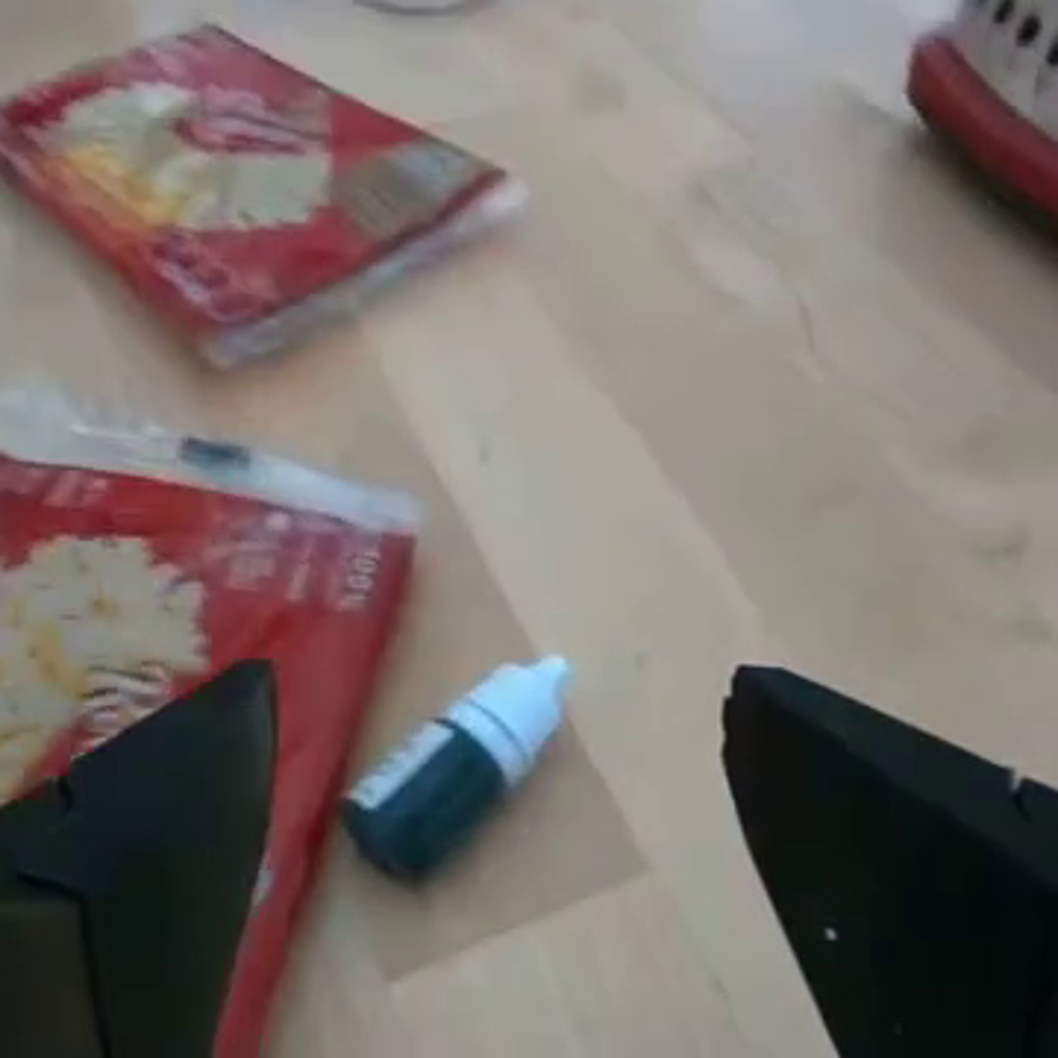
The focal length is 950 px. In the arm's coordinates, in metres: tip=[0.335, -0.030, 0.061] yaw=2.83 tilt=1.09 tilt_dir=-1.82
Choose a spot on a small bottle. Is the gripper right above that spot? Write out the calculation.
Small bottle: at (421, 803)
Where the gripper would land: (512, 907)
Error right in the picture ≈ -0.013 m
Error up in the picture ≈ 0.012 m
Picture right, in the arm's axes = (cos(yaw), sin(yaw)) = (cos(2.83), sin(2.83)) = (-0.952, 0.307)
Picture up, in the arm's axes = (-sin(yaw), cos(yaw)) = (-0.307, -0.952)
Move = error right · picture right + error up · picture up = -0.013 · (-0.952, 0.307) + 0.012 · (-0.307, -0.952) = (0.009, -0.015) m
New position = tip + move = (0.335, -0.030) + (0.009, -0.015) = (0.344, -0.045) m
Distance to move = √(0.009² + (-0.015)²) = 0.017 m
Lined up (within 0.02 m)? 0.017 < 0.02, so yes
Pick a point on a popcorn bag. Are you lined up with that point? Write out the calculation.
Popcorn bag: at (260, 195)
Where the gripper would land: (512, 907)
Error right in the picture ≈ -0.056 m
Error up in the picture ≈ 0.193 m
Picture right, in the arm's axes = (cos(yaw), sin(yaw)) = (cos(2.83), sin(2.83)) = (-0.952, 0.307)
Picture up, in the arm's axes = (-sin(yaw), cos(yaw)) = (-0.307, -0.952)
Move = error right · picture right + error up · picture up = -0.056 · (-0.952, 0.307) + 0.193 · (-0.307, -0.952) = (-0.006, -0.201) m
New position = tip + move = (0.335, -0.030) + (-0.006, -0.201) = (0.329, -0.231) m
Distance to move = √((-0.006)² + (-0.201)²) = 0.201 m
Lined up (within 0.02 m)? 0.201 ≥ 0.02, so no
